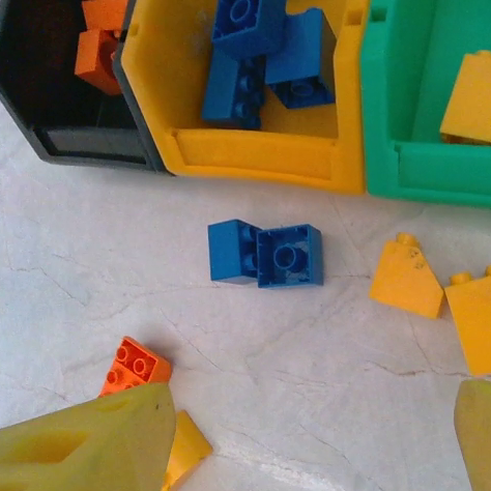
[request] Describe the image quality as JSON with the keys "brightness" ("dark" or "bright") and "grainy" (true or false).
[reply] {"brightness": "bright", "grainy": true}
[request] Where does the black container located at 42,113 sit laterally compared with the fingertips?
[reply] left: 7.2 inches
[request] How much reach is still needed along the approach axis to get level with the black container located at 42,113?
[reply] around 8.7 inches
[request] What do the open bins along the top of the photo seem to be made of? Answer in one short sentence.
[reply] They seem to be made of plastic.
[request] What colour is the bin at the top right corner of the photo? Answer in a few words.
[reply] Green
[request] wrist view, how much up or down to line the jaws with the black container located at 42,113?
[reply] up: 1.4 inches
